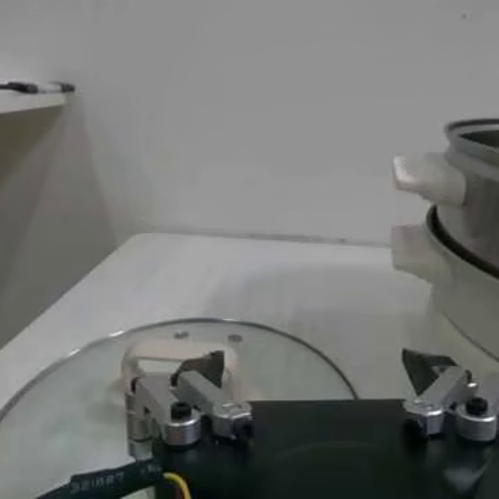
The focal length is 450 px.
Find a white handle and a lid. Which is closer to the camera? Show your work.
White handle: at (427, 176), depth ≈ 29.9 cm
Lid: at (53, 437), depth ≈ 33.0 cm
Comparison: 29.9 < 33.0
Answer: white handle
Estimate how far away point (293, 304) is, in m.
0.525
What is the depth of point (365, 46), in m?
0.589
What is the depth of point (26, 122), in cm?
67.2
